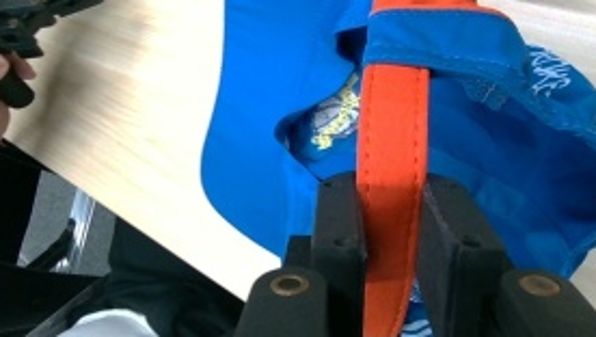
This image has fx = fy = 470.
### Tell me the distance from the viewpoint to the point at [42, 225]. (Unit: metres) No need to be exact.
1.56 metres.

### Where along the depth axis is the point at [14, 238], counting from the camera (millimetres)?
1434 millimetres.

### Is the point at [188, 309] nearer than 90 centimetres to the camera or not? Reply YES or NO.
YES.

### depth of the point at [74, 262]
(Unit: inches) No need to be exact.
58 inches.

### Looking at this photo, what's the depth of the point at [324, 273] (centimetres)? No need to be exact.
8 centimetres.

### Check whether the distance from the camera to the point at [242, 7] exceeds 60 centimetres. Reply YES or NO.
NO.

